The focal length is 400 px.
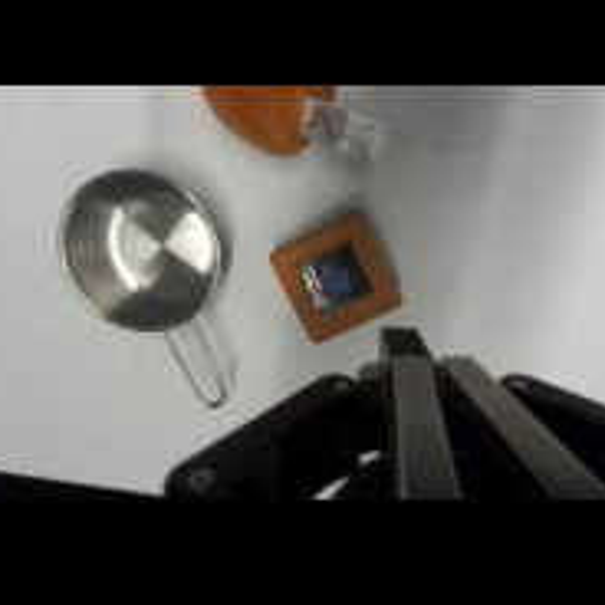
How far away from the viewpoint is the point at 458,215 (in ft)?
1.184

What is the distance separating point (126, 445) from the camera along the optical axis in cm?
44.8

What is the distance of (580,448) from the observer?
0.092 m

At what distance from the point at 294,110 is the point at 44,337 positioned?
0.339 m

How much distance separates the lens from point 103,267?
37.9 centimetres

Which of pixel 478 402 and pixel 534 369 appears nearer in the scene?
pixel 478 402

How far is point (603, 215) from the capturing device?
352 mm

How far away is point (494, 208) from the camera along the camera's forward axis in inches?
14.06

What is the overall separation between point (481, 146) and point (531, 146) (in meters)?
0.044

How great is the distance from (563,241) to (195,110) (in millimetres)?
357

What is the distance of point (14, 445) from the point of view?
1.498 feet

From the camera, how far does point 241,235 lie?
37.9 centimetres

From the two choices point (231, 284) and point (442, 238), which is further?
point (231, 284)

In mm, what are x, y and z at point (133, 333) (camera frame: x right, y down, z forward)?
(-171, 32, 413)

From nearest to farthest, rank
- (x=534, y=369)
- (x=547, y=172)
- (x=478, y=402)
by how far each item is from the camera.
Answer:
(x=478, y=402), (x=547, y=172), (x=534, y=369)

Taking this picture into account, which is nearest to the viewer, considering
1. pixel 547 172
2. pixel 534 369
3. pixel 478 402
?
pixel 478 402

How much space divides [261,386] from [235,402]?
35 millimetres

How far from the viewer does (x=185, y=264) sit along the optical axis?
0.389 m

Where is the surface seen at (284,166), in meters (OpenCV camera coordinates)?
(-0.016, -0.124, 0.360)

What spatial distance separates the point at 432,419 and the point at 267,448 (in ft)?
0.124

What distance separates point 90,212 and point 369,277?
24.8cm

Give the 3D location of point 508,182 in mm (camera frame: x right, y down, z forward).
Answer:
(187, -109, 351)

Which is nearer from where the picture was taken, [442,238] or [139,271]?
[442,238]
